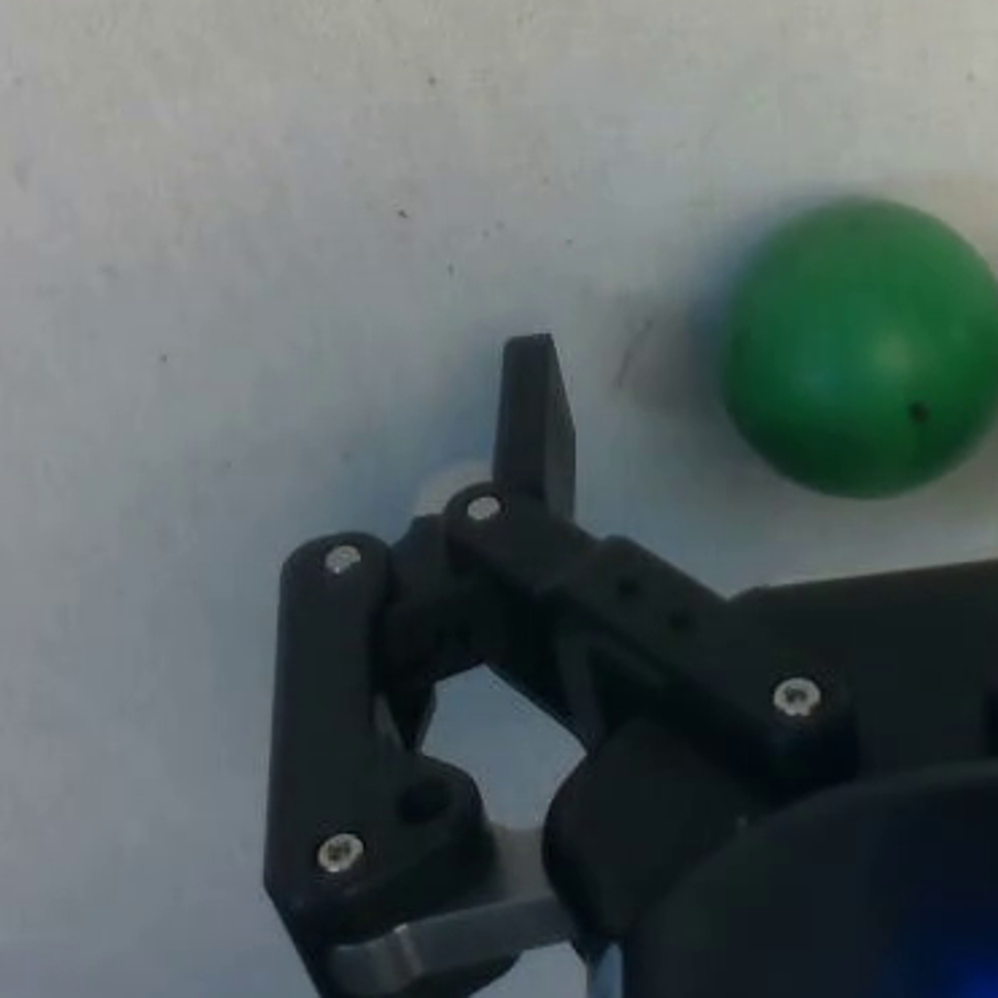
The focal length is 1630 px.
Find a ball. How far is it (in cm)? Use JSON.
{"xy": [872, 345], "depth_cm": 21.8}
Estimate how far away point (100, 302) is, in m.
0.255
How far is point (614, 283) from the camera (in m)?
0.254
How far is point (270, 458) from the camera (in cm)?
27.3
